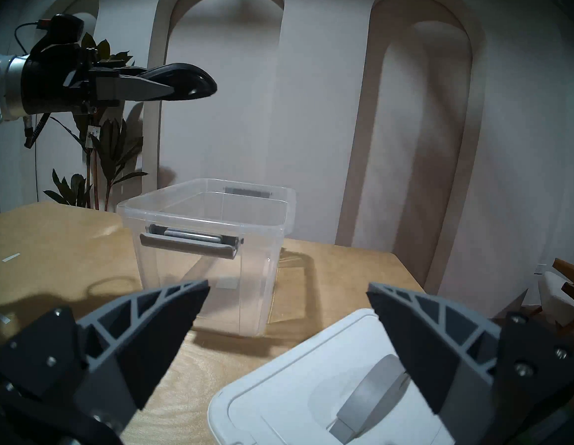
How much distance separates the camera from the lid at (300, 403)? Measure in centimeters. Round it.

22 cm

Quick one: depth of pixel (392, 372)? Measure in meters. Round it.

0.21 m

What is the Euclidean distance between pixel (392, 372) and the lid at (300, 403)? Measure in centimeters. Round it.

9 cm

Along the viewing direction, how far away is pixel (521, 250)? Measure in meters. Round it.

1.52 m

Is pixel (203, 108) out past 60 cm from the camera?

yes

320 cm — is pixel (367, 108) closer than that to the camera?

yes

